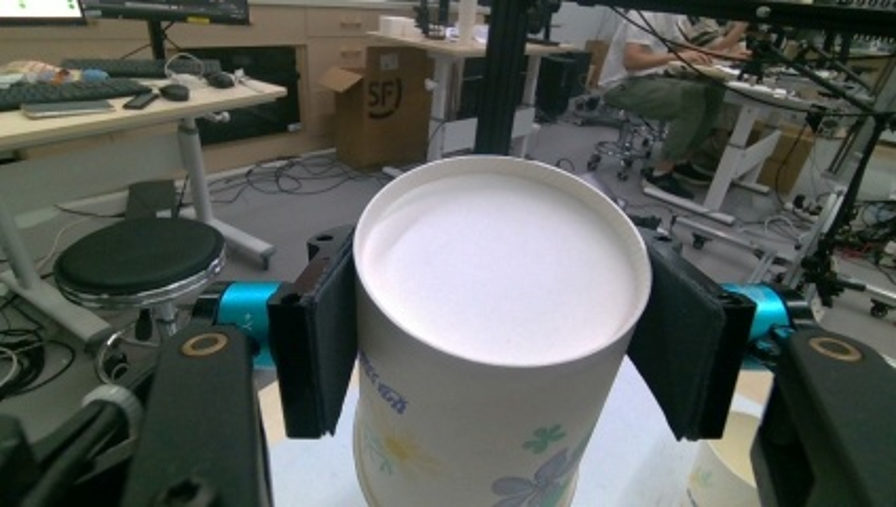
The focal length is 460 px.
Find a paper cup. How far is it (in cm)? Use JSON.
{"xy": [501, 263], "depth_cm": 9.2}
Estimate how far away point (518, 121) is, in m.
2.54
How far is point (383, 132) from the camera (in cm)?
248.8
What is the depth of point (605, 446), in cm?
40.7
